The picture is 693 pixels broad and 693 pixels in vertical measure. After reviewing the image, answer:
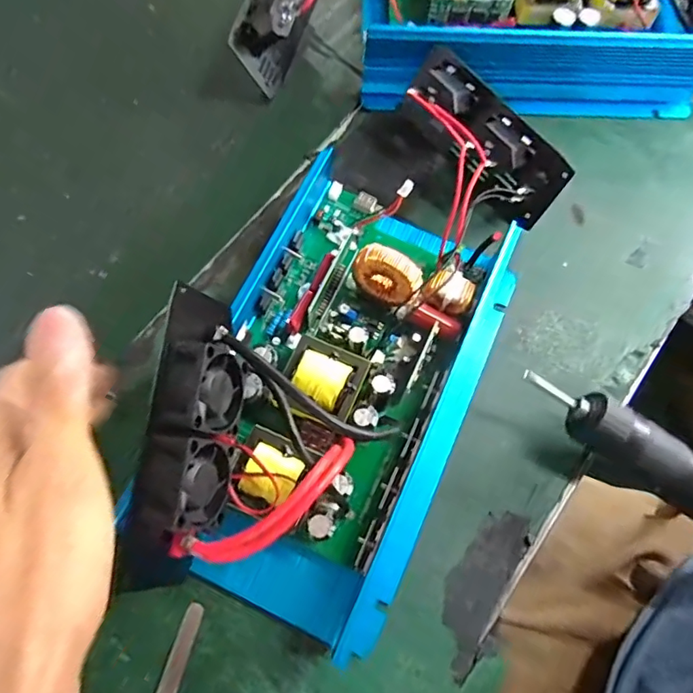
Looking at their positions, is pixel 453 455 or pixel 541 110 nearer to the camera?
pixel 453 455

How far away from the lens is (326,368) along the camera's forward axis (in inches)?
11.40

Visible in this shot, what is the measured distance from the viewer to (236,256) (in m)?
0.36

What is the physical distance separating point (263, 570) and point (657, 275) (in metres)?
0.34

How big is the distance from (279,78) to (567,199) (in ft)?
0.83

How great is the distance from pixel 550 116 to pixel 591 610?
15.15 inches

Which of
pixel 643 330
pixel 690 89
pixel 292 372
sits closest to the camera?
pixel 292 372

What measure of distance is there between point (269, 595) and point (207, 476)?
98 millimetres

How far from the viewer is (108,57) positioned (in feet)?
3.52

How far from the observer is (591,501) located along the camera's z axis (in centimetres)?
43.4

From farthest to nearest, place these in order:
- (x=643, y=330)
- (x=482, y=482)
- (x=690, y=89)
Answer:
(x=690, y=89)
(x=643, y=330)
(x=482, y=482)

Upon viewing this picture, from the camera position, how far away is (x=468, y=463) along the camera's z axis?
1.071ft

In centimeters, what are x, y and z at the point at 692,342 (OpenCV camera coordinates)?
(70.6, -0.7, 106.2)

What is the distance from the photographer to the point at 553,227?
1.255 feet

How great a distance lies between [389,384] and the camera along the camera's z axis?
294mm

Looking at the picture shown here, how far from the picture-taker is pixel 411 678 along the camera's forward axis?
28.1cm

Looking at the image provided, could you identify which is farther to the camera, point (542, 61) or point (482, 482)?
point (542, 61)

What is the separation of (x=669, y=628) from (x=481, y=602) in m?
0.17

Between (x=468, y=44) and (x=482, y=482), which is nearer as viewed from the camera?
(x=482, y=482)

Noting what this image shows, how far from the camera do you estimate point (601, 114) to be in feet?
1.41

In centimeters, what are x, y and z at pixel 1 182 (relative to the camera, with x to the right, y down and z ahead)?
(-74.8, -35.6, 109.8)

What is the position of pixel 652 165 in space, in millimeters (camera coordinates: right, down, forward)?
(238, -141, 406)

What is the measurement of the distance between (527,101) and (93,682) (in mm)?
496
